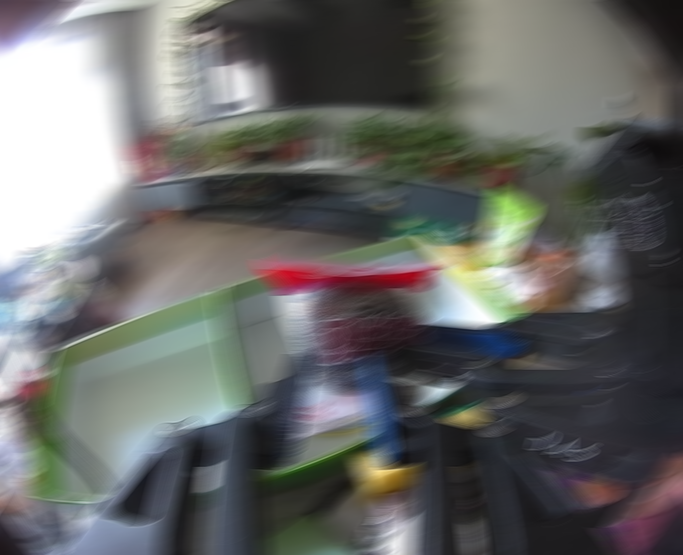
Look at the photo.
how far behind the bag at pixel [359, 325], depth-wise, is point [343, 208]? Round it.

130 centimetres

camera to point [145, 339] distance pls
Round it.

25 centimetres

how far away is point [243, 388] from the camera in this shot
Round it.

19 centimetres

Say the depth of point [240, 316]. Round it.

30 centimetres

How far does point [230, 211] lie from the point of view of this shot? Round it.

167 centimetres

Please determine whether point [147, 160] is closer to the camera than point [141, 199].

yep

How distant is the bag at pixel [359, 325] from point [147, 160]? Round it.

238 centimetres

